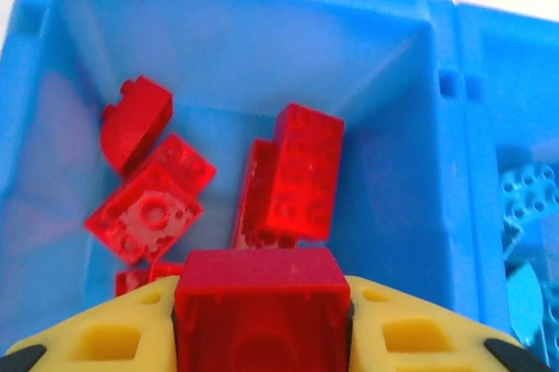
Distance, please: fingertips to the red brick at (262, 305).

2.5 centimeters

